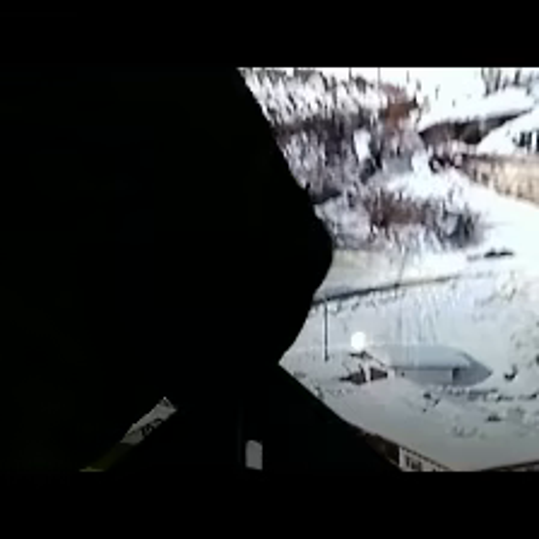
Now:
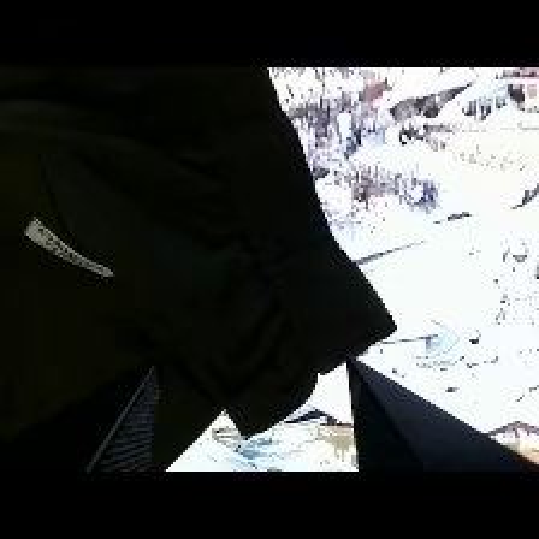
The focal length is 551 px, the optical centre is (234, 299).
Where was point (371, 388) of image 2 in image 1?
on the gripper
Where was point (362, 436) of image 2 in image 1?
on the gripper
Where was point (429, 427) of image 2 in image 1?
on the gripper
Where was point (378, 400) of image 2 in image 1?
on the gripper
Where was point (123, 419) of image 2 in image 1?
on the gripper
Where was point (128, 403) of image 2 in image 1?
on the gripper
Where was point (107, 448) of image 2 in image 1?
on the gripper
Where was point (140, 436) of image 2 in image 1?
on the gripper
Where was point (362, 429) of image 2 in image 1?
on the gripper
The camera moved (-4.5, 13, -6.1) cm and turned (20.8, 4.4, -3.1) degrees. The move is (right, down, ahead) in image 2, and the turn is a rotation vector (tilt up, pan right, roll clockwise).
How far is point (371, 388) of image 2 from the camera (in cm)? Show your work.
Same point in image 1: it moves with the camera, so can't triangulate
Estimated depth ≈ 14.2 cm
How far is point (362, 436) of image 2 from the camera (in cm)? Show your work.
Same point in image 1: it moves with the camera, so can't triangulate
Estimated depth ≈ 15.1 cm
